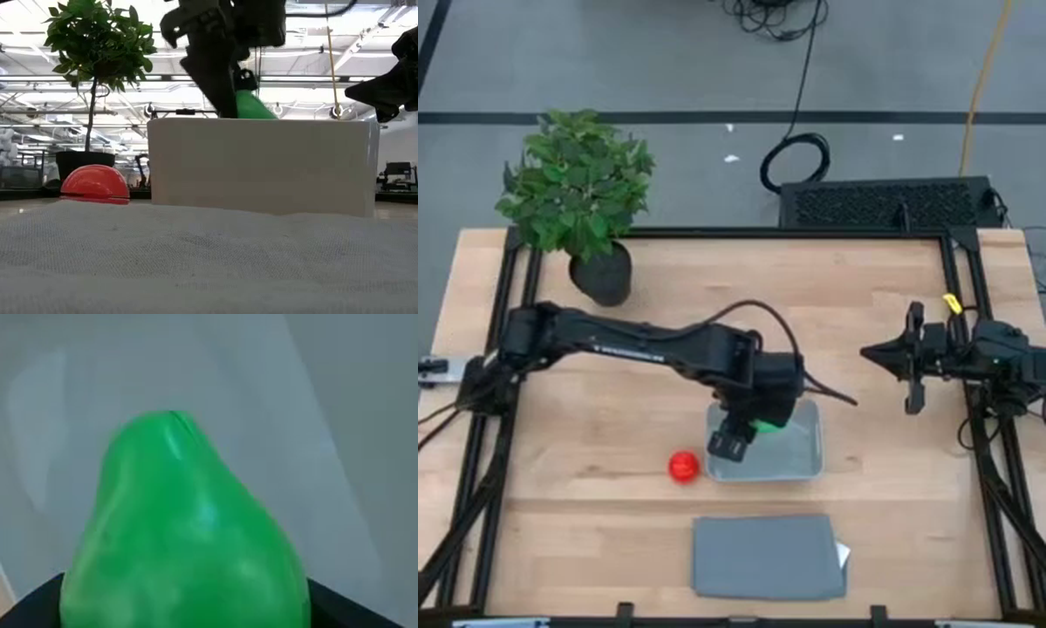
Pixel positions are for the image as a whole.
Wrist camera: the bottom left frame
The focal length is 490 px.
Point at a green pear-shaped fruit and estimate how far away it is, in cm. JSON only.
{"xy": [181, 597], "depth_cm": 7.3}
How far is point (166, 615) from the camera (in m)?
0.07
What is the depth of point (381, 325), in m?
0.20
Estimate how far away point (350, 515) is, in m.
0.20
